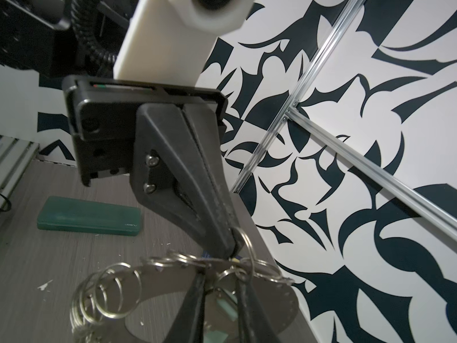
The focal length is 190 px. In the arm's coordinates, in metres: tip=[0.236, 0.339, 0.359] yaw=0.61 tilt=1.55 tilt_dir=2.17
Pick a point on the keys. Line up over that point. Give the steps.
Keys: at (225, 306)
Spot straight below the gripper: (220, 283)
Error right in the image: about -0.003 m
Error up in the image: about -0.017 m
Image right, in the arm's axes = (cos(yaw), sin(yaw)) = (cos(0.61), sin(0.61)) = (0.820, 0.573)
Image up, in the arm's axes = (-sin(yaw), cos(yaw)) = (-0.573, 0.820)
Move = error right * image right + error up * image up = -0.003 * (0.820, 0.573) + (-0.017) * (-0.573, 0.820) = (0.007, -0.016) m
New position = tip + move = (0.236, 0.339) + (0.007, -0.016) = (0.243, 0.323) m
Length of the move = sqrt(0.007^2 + (-0.016)^2) = 0.017 m
Already lined up (within 0.02 m)? 0.017 < 0.02, so yes
